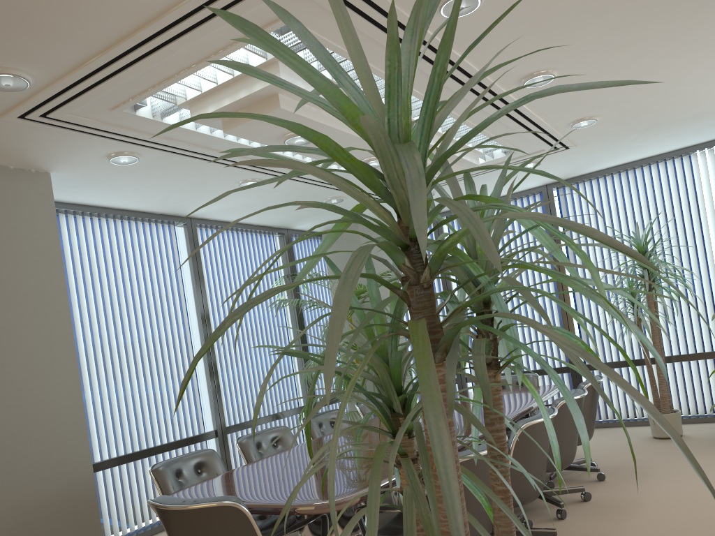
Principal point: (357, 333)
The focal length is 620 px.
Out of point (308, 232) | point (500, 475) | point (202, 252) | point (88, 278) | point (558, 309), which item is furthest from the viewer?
point (558, 309)

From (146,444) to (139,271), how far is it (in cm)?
167

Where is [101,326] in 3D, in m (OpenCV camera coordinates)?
(-2.32, -0.07, 5.58)

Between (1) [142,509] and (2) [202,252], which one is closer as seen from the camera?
(1) [142,509]

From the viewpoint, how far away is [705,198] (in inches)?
269

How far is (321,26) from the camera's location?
306 centimetres

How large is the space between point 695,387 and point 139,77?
256 inches

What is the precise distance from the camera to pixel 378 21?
3.07m

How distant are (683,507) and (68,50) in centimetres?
462

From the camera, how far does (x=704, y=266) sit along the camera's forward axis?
6818 millimetres

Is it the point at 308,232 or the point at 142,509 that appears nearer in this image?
the point at 308,232

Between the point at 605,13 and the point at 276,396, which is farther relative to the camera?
the point at 276,396

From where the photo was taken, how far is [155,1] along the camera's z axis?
264 centimetres

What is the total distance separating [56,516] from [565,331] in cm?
410

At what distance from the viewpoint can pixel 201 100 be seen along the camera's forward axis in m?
3.68

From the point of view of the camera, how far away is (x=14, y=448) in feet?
13.3

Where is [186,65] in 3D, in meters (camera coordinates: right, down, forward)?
(-0.90, -1.41, 3.25)

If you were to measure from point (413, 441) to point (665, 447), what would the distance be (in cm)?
578

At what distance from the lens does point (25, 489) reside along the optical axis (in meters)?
4.09

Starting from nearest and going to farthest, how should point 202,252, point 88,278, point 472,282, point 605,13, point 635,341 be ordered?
1. point 472,282
2. point 605,13
3. point 88,278
4. point 202,252
5. point 635,341

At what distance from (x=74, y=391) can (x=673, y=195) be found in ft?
21.2

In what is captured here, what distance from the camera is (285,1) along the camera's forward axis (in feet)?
9.17

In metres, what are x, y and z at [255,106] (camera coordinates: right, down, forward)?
(-0.60, -1.34, 3.62)
